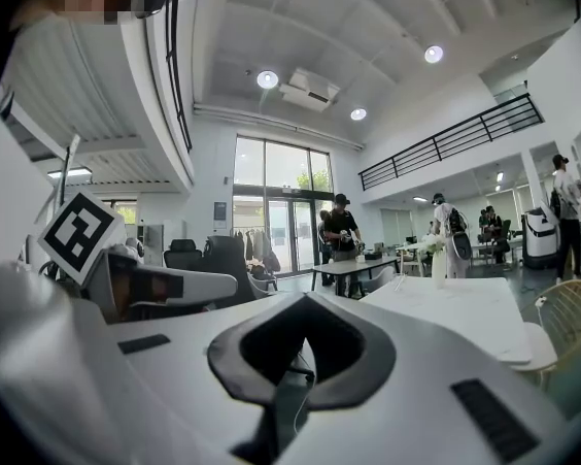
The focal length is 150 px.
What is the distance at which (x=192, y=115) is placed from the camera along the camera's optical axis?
3259 mm

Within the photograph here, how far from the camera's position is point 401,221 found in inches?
252.68

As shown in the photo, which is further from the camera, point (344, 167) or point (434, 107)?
point (344, 167)

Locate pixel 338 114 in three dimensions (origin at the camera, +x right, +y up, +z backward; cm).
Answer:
(180.0, 456.9, -490.8)

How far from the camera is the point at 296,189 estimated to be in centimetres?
485.1

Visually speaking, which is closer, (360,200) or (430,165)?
(430,165)

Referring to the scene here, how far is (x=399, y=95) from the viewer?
3294mm

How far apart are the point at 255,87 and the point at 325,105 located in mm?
2217

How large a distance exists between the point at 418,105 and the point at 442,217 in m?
4.035

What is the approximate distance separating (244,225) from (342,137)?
184.36 inches

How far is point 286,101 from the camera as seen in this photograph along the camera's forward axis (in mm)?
4200

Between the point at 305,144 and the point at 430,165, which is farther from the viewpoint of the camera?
the point at 305,144

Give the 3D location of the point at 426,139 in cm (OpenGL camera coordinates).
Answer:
(381.3, 256.6, -296.6)

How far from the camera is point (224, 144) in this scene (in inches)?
153.02

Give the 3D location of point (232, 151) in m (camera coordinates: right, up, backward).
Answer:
(-1.691, 2.270, -3.971)

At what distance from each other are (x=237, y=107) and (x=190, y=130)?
1.609 meters

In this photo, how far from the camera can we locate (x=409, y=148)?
354.5cm

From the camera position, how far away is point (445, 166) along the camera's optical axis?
2625 millimetres

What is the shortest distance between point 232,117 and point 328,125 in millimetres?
3522

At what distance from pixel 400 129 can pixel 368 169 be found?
1.867m

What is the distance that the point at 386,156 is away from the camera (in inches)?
174.85
